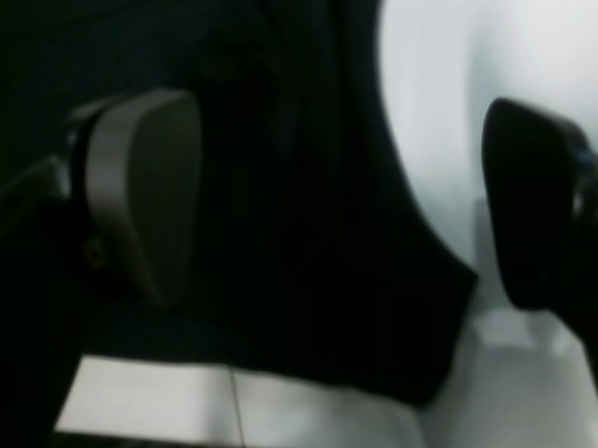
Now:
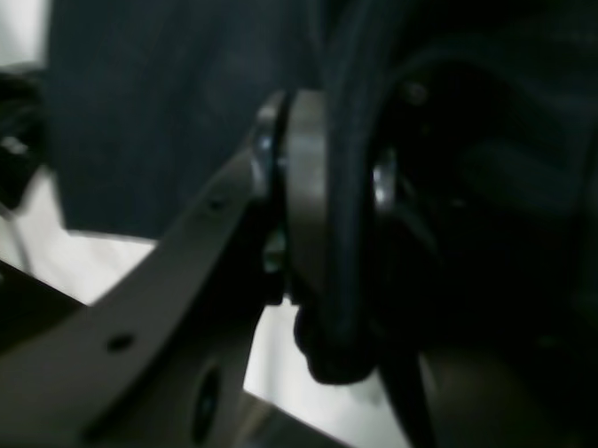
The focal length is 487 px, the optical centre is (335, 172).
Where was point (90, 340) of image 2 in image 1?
on the gripper
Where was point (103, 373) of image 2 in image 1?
on the gripper
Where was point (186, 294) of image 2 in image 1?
on the gripper
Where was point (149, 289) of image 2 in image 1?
on the gripper
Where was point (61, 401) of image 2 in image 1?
on the gripper
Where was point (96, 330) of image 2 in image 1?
on the gripper
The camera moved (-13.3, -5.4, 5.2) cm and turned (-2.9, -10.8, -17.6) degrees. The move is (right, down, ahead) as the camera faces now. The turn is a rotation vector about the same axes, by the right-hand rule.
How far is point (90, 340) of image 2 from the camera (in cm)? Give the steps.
Match in image 1: it moves with the camera, so can't triangulate
Estimated depth ≈ 5.7 cm
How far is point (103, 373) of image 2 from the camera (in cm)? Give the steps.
Match in image 1: it moves with the camera, so can't triangulate
Estimated depth ≈ 5.1 cm
